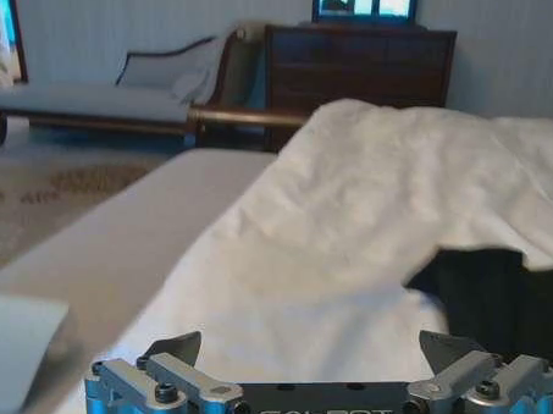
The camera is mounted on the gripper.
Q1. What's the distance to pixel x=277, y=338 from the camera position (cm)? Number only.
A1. 38.2

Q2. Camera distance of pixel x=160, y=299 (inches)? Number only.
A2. 16.9

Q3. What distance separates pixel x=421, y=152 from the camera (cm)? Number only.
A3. 102.8

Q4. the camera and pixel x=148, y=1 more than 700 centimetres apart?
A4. no

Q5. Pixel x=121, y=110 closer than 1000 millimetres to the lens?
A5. no

